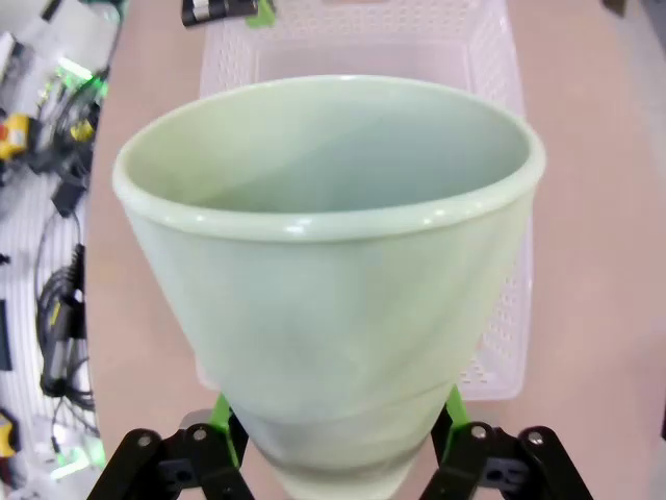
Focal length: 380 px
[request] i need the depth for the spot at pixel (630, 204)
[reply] Roughly 26.5 centimetres.
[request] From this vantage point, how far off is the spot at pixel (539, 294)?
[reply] Around 27.8 centimetres.
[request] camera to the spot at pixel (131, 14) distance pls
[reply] 37.2 centimetres, roughly.
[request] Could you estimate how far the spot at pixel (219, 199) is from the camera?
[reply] 10.3 centimetres or so.
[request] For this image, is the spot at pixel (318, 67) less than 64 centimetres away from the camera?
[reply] yes
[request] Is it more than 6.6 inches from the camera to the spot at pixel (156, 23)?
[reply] yes
